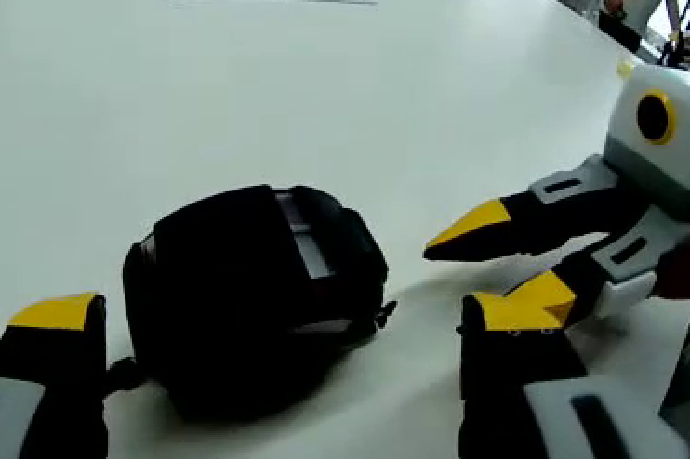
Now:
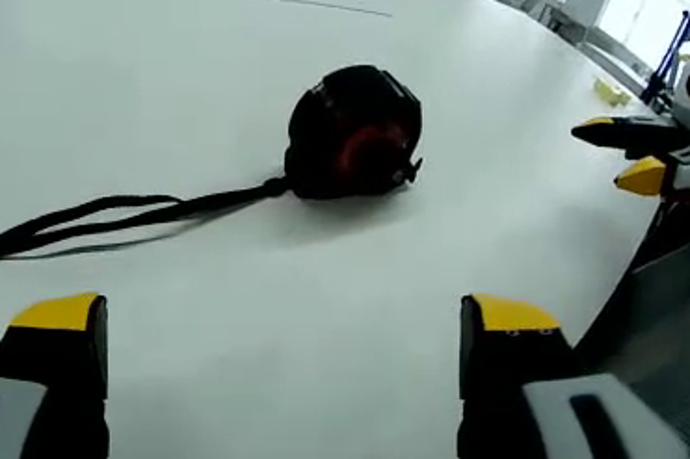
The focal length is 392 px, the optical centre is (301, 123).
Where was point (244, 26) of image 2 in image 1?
[157, 47]
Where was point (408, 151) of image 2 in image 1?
[357, 325]
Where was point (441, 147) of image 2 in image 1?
[439, 227]
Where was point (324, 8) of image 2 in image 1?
[285, 2]
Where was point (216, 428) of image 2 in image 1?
out of view
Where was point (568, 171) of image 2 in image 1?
hidden
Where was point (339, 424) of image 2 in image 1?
out of view
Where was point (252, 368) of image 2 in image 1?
out of view
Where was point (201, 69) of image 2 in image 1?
[69, 134]
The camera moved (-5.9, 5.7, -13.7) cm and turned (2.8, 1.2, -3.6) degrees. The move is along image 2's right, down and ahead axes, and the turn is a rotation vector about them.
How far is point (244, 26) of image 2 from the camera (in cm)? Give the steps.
Match in image 1: (157, 47)
Lens distortion: too large to triangulate
Estimated depth ≈ 45.6 cm
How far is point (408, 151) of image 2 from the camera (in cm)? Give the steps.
Match in image 1: (357, 325)
Lens distortion: too large to triangulate
Estimated depth ≈ 25.5 cm
